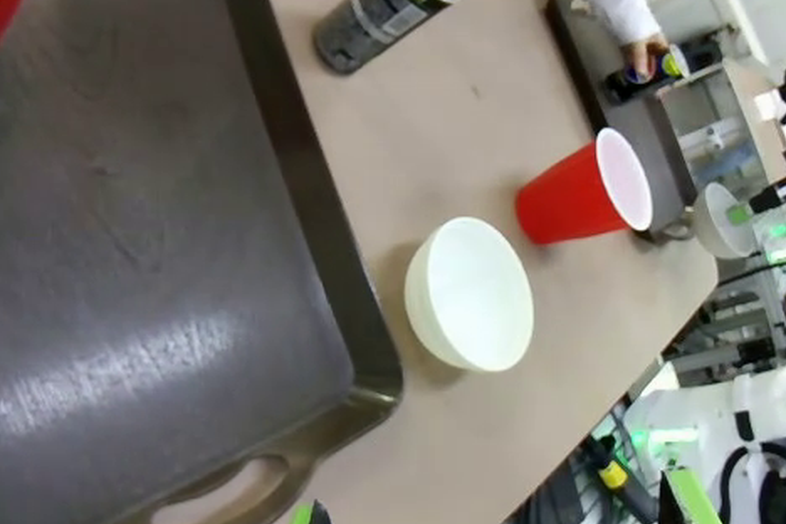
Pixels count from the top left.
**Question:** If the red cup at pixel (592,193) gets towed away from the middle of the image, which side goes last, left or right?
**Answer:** left

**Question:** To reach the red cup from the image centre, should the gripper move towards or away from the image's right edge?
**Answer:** towards

